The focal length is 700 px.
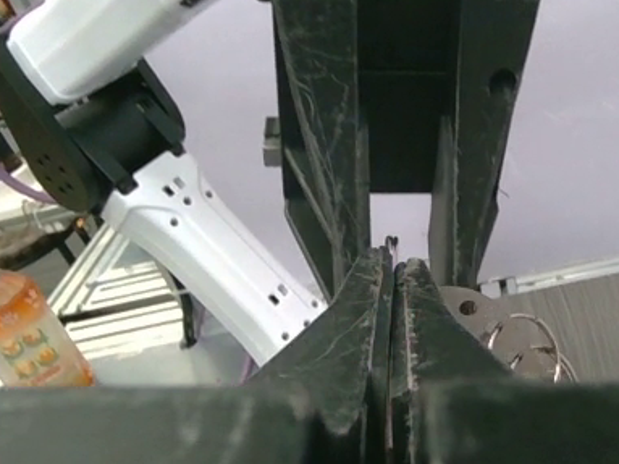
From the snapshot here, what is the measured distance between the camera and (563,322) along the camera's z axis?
67.2 centimetres

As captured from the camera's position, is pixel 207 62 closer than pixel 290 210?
No

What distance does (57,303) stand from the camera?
1.074 m

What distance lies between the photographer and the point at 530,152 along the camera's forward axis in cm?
73.2

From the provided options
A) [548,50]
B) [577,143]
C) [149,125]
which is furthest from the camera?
[577,143]

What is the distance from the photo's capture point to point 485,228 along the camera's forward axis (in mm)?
186

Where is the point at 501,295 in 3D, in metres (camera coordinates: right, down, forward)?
(0.211, 0.069, 0.749)

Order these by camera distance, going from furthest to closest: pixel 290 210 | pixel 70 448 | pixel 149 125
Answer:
pixel 149 125 → pixel 290 210 → pixel 70 448

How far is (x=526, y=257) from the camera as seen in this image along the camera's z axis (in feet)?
2.651

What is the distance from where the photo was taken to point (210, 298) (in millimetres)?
507

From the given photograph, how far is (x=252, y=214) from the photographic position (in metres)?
0.823

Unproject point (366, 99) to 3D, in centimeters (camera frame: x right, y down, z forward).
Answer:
(1.8, -4.0, 21.0)

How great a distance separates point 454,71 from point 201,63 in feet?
1.921

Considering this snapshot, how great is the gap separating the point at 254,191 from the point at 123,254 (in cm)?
40.6

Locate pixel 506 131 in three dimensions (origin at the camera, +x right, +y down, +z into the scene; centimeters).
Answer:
(5.3, -2.7, 18.1)

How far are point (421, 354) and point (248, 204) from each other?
28.79 inches

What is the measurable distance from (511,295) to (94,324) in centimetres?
56.0

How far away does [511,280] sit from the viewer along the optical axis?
779 mm

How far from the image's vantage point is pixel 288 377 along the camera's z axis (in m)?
0.086

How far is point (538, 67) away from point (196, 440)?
70.9 cm

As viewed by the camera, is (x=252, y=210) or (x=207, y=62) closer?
(x=207, y=62)

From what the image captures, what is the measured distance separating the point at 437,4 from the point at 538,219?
63.5 cm

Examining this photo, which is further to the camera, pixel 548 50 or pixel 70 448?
pixel 548 50
